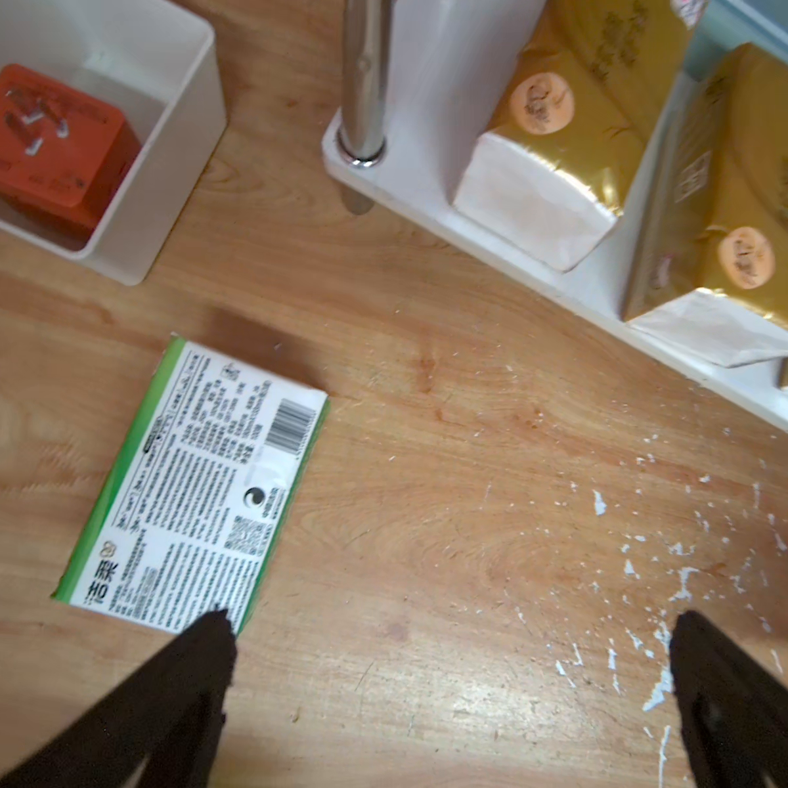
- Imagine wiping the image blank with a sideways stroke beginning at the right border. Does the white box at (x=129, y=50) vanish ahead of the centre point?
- No
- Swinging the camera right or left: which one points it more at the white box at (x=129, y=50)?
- Left
